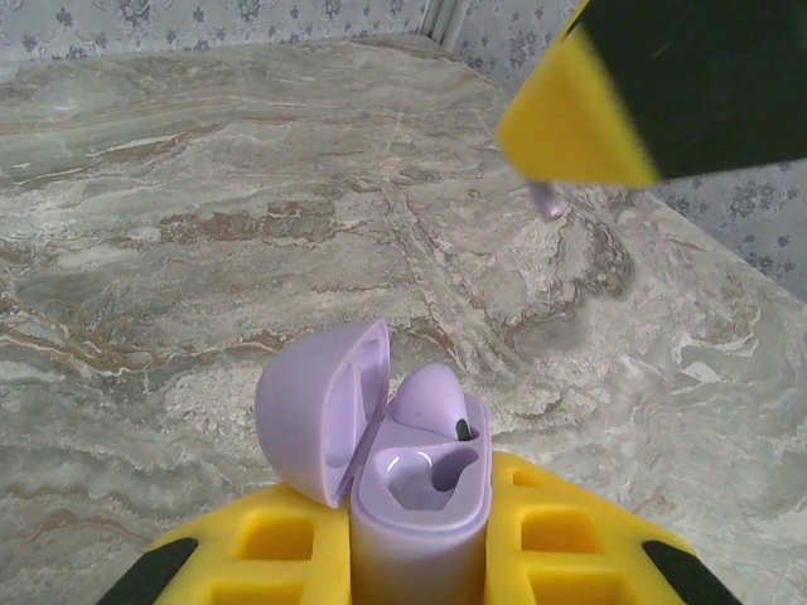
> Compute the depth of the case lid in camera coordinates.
68 millimeters
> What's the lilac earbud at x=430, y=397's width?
12 millimeters
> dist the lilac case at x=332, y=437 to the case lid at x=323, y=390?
10 millimeters
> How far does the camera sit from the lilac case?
73 millimeters
